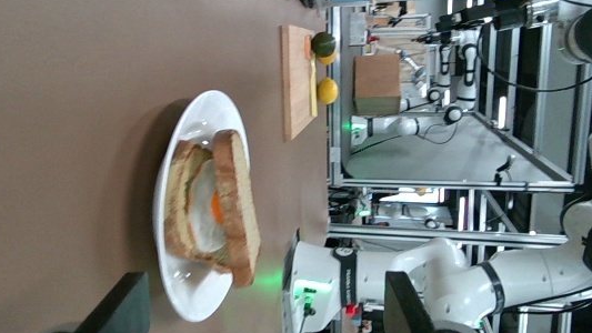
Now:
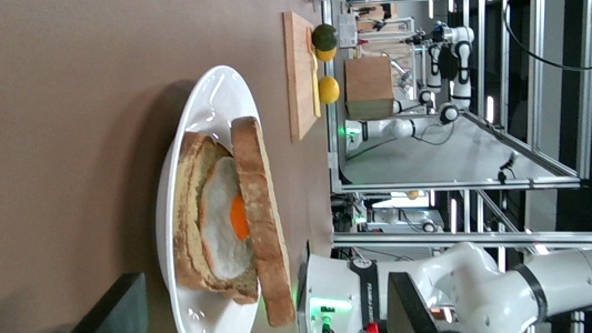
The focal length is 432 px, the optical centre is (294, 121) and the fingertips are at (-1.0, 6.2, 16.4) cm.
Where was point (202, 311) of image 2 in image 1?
[186, 274]
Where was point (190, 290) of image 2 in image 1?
[177, 258]
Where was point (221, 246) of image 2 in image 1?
[202, 227]
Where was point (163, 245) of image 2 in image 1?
[157, 227]
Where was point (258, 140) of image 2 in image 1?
[232, 149]
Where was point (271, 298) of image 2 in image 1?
[235, 266]
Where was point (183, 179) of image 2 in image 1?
[175, 176]
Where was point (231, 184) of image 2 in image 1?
[213, 181]
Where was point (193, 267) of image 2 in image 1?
[179, 241]
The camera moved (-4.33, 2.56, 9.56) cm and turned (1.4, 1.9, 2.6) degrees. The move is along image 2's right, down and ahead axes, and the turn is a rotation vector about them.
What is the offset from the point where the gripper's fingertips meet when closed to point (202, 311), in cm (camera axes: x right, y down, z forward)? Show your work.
Same point in image 1: (186, 274)
Lens distortion: small
With the camera's turn undone = (186, 274) rotated by (-1.4, -1.9, -2.6) degrees = (177, 293)
Parallax in x = 177 - 202 = -25 px
Pixels from centre = 177 - 294 = -117 px
Depth = (focal length * move right - pixels from centre * move ahead) / parallax = (432 * (-4.33) - (-117) * 9.56) / (-25) = (-1870.56 - (-1118.52)) / (-25) = -752.04 / (-25) = 30.1 cm
Right of the camera: about -6.5 cm
Down from the camera: about 13.3 cm
From the fingertips = (right, down, depth) - fingertips = (-6.5, 13.3, 30.1) - (-1.0, 6.2, 16.4) = (-5.5, 7.1, 13.7) cm
Is that point where the fingertips would close? no
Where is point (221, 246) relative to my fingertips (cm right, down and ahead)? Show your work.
Same point in image 1: (202, 227)
Lens distortion: small
With the camera's turn undone = (202, 227) rotated by (-1.4, -1.9, -2.6) degrees = (192, 244)
Parallax in x = 192 - 221 = -29 px
Pixels from centre = 192 - 294 = -102 px
Depth = (focal length * move right - pixels from centre * move ahead) / parallax = (432 * (-4.33) - (-102) * 9.56) / (-29) = (-1870.56 - (-975.12)) / (-29) = -895.44 / (-29) = 30.9 cm
Right of the camera = (x - centre x) * depth / focal length = (221 - 294) * 30.9 / 432 = -5.2 cm
Down from the camera = (y - centre y) * depth / focal length = (246 - 121) * 30.9 / 432 = 8.9 cm
From the fingertips = (right, down, depth) - fingertips = (-5.2, 8.9, 30.9) - (-1.0, 6.2, 16.4) = (-4.2, 2.7, 14.5) cm
Is that point where the fingertips would close? no
